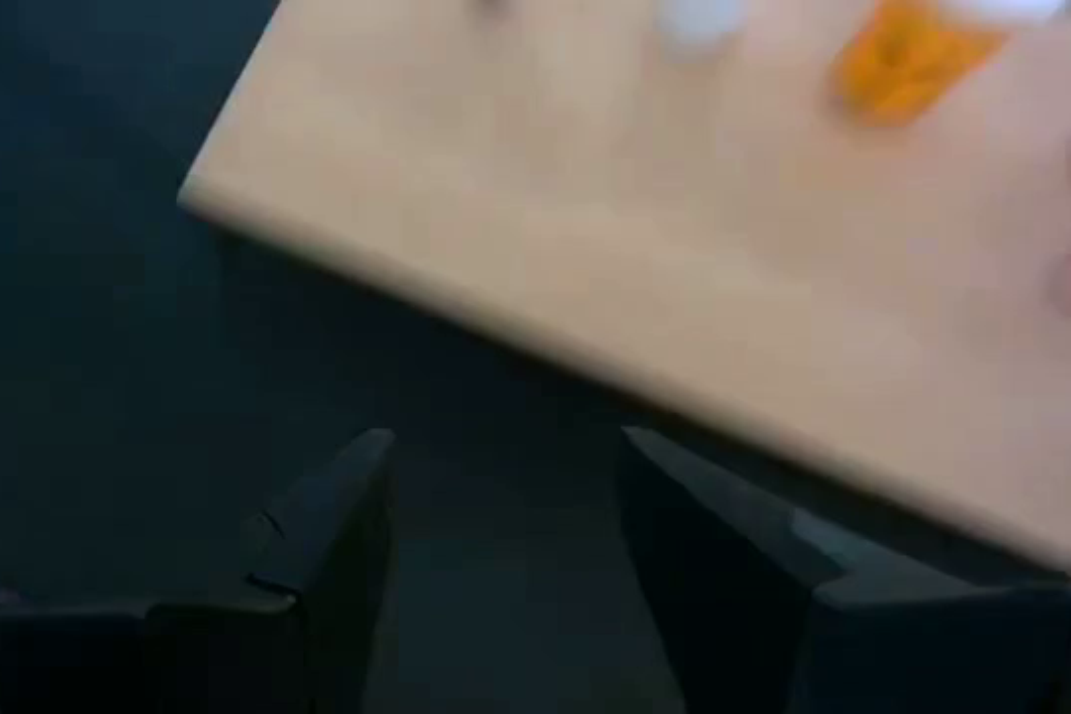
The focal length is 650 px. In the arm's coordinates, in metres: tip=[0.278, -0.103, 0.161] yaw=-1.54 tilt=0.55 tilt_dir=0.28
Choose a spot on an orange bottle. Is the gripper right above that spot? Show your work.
Orange bottle: pixel (927, 38)
Spot straight below the gripper: (543, 469)
Gap right in the image ≈ 0.128 m
Gap up in the image ≈ 0.138 m
Image right, in the arm's axes = (cos(yaw), sin(yaw)) = (cos(-1.54), sin(-1.54)) = (0.031, -1.000)
Image up, in the arm's axes = (-sin(yaw), cos(yaw)) = (1.000, 0.031)
Move = gap right × image right + gap up × image up = 0.128 × (0.031, -1.000) + 0.138 × (1.000, 0.031) = (0.142, -0.124) m
Goal = tip + move = (0.278, -0.103) + (0.142, -0.124) = (0.420, -0.227) m
Distance to move = √(0.142² + (-0.124)²) = 0.189 m
Lined up (within 0.02 m)? 0.189 ≥ 0.02, so no
